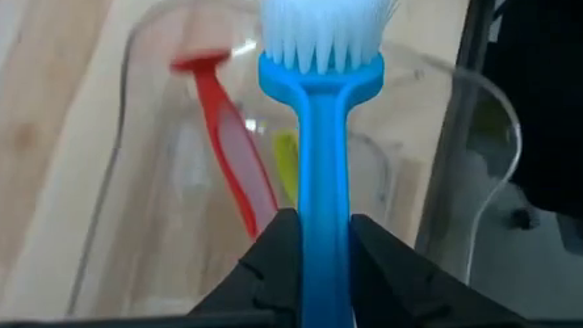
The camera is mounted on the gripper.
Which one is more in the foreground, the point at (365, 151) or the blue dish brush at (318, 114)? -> The blue dish brush at (318, 114).
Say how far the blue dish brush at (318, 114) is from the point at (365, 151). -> About 0.187 m.
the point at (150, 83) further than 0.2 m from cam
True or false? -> True.
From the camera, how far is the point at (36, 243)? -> About 0.245 m.
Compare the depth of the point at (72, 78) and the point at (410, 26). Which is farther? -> The point at (410, 26).
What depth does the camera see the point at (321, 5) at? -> About 0.124 m.
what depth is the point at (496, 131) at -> About 0.328 m.
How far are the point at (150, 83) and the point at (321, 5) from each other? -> About 0.172 m.
